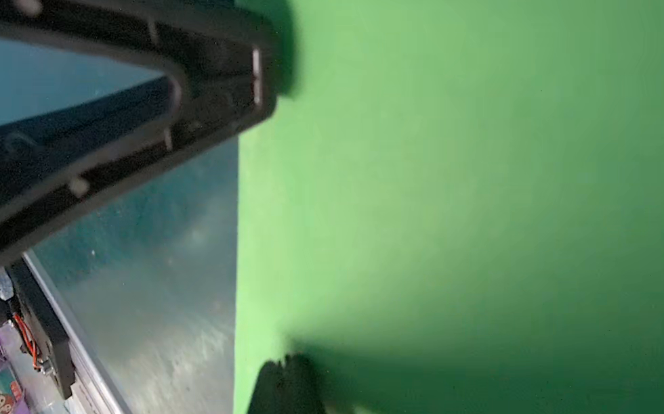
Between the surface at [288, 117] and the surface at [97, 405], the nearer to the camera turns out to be the surface at [288, 117].
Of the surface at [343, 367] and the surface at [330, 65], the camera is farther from the surface at [343, 367].
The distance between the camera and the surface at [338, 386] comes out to 93 millimeters.
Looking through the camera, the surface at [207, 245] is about 110 millimeters away.
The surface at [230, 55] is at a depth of 62 millimeters.
